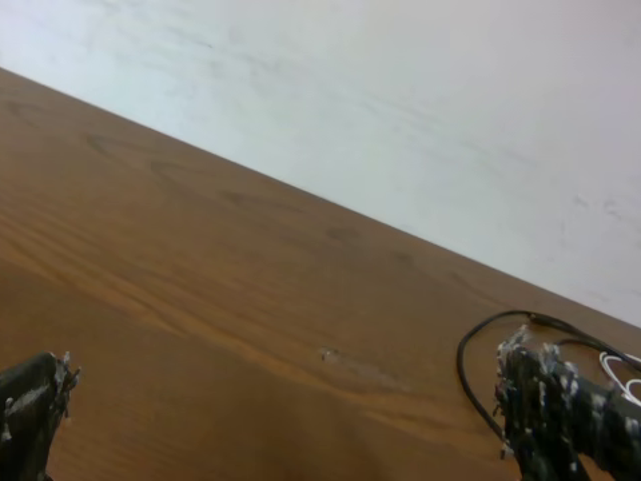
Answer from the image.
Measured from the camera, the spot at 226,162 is 60.8 centimetres away.
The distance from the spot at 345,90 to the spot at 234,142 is 16.9 centimetres.
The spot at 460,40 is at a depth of 52.2 centimetres.
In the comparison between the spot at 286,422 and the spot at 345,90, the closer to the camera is the spot at 286,422.
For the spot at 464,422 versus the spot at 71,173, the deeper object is the spot at 71,173.
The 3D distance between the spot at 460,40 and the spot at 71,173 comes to 46.6 centimetres.
